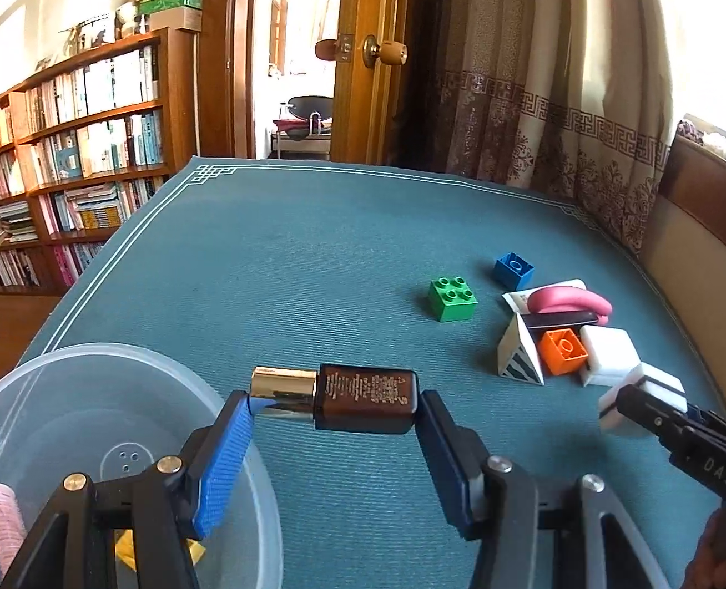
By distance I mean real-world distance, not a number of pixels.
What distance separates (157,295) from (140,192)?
1.13 meters

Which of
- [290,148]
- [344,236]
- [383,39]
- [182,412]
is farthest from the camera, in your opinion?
[290,148]

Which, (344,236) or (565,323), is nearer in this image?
(565,323)

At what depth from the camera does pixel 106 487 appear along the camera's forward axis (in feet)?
0.19

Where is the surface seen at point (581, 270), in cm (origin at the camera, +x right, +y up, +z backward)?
(28.6, 3.4, -37.7)

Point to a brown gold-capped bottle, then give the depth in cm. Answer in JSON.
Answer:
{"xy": [339, 399], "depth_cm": 10.6}

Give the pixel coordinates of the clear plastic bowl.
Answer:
[61,370]

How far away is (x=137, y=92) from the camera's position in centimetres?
84.5

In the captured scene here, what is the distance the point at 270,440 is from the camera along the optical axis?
0.18 m

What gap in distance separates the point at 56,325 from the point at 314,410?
0.28m

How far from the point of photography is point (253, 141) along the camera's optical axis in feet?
7.19

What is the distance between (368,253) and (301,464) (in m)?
0.22

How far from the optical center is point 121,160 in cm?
97.7

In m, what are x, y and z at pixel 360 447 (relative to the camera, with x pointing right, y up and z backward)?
(0.000, -0.087, -0.181)

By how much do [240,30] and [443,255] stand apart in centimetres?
128.1

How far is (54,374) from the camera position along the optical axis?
5.79 inches

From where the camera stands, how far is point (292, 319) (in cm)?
25.5

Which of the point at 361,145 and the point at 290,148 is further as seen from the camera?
the point at 290,148

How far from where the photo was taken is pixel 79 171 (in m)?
0.94
